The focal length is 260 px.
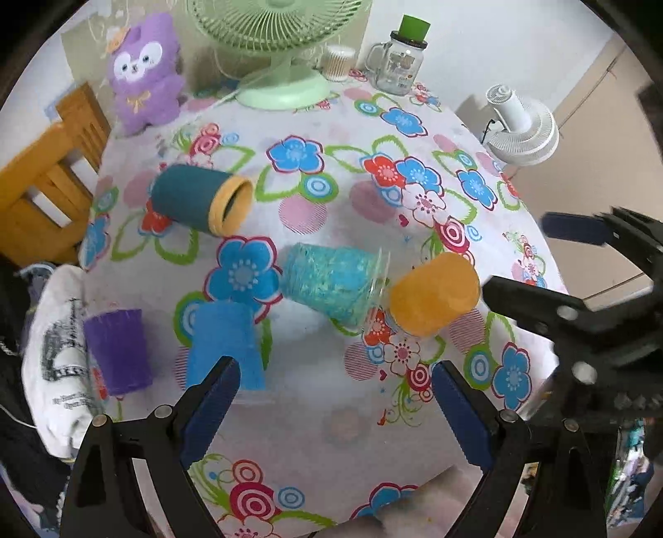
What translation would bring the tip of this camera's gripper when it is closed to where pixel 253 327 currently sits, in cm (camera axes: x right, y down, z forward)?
(-6.8, -0.2, 7.6)

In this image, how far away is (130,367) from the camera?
15.9 cm

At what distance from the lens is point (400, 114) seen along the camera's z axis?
1.240 feet

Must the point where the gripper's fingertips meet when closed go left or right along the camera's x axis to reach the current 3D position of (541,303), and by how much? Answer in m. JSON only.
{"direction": "right", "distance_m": 0.079}

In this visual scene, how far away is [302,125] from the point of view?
327mm

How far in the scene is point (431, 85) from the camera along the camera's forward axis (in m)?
0.531

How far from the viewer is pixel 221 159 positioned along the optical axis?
0.287 meters

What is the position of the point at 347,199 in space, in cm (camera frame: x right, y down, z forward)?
(1.6, -10.6, 29.2)

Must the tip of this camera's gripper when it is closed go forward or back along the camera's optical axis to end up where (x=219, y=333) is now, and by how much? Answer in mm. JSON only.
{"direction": "forward", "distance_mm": 44}

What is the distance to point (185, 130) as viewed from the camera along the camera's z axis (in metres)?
0.297

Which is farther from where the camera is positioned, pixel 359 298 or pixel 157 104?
pixel 157 104

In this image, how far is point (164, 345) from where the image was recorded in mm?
210

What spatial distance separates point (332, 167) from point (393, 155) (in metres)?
0.102

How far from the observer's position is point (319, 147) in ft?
1.032

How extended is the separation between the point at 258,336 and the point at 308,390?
0.226 ft

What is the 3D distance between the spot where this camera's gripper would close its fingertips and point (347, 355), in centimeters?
11.2

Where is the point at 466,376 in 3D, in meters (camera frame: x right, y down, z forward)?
(0.151, 0.101, 0.249)

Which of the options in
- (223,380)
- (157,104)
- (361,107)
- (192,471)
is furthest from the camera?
(361,107)

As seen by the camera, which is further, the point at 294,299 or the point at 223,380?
the point at 294,299

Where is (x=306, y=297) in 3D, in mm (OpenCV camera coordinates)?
(-22, 8, 207)

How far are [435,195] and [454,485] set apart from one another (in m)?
0.378

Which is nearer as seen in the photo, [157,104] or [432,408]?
[432,408]

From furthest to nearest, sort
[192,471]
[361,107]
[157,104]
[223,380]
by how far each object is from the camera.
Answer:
[361,107]
[157,104]
[192,471]
[223,380]

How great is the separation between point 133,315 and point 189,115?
0.356m

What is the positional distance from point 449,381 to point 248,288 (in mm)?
204

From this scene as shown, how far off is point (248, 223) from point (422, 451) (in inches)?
12.25

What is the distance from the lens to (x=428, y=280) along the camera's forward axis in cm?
19.6
